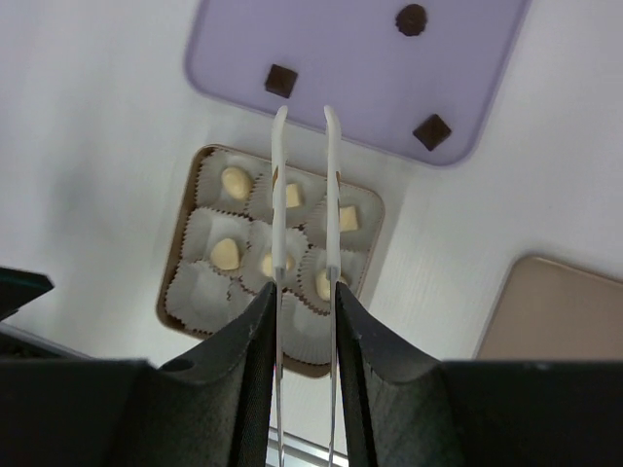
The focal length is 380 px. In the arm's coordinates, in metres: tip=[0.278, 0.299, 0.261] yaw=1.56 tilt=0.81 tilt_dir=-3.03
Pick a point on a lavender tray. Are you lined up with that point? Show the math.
Lavender tray: at (384, 78)
Going straight down, the gripper lands at: (338, 240)
Error right in the image ≈ 0.047 m
Error up in the image ≈ 0.163 m
Image right, in the arm's axes = (cos(yaw), sin(yaw)) = (cos(1.56), sin(1.56)) = (0.011, 1.000)
Image up, in the arm's axes = (-sin(yaw), cos(yaw)) = (-1.000, 0.011)
Move = error right × image right + error up × image up = 0.047 × (0.011, 1.000) + 0.163 × (-1.000, 0.011) = (-0.162, 0.049) m
New position = tip + move = (0.278, 0.299) + (-0.162, 0.049) = (0.116, 0.348) m
Length of the move = √((-0.162)² + 0.049²) = 0.169 m
Lined up (within 0.02 m)? 0.169 ≥ 0.02, so no
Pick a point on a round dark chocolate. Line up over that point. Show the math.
Round dark chocolate: at (412, 18)
Going straight down, the gripper lands at: (338, 240)
Error right in the image ≈ 0.073 m
Error up in the image ≈ 0.213 m
Image right, in the arm's axes = (cos(yaw), sin(yaw)) = (cos(1.56), sin(1.56)) = (0.011, 1.000)
Image up, in the arm's axes = (-sin(yaw), cos(yaw)) = (-1.000, 0.011)
Move = error right × image right + error up × image up = 0.073 × (0.011, 1.000) + 0.213 × (-1.000, 0.011) = (-0.212, 0.075) m
New position = tip + move = (0.278, 0.299) + (-0.212, 0.075) = (0.066, 0.374) m
Length of the move = √((-0.212)² + 0.075²) = 0.225 m
Already lined up (within 0.02 m)? 0.225 ≥ 0.02, so no
